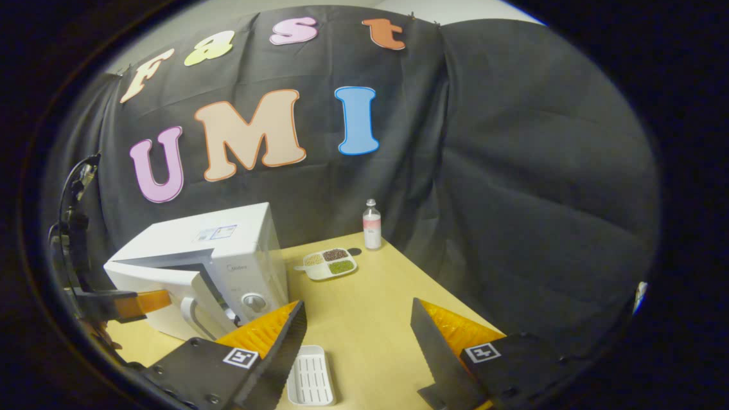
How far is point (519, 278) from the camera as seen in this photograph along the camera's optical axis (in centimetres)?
58.9

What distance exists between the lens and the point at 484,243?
74.3 cm

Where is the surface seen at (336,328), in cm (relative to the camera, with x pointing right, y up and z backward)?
(-5.8, -30.1, -36.7)

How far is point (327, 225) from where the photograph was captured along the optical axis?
0.782 meters

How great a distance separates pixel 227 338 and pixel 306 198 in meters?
0.676

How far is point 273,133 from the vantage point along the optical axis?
23.73 inches

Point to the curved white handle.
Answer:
(190,311)

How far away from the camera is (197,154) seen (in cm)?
50.9

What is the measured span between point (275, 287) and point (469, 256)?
81.5 cm

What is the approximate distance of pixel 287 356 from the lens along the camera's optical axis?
75mm

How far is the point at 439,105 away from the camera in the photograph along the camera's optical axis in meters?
0.784

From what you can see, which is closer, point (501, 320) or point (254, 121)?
point (254, 121)

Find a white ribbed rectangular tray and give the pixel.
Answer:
(311, 376)

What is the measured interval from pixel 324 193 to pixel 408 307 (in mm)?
519

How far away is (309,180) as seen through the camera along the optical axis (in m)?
0.708

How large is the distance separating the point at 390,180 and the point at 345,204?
0.212 meters

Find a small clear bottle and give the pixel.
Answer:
(371, 225)

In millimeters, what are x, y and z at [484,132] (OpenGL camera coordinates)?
(473, 332, -661)

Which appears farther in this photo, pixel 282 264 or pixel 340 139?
pixel 340 139
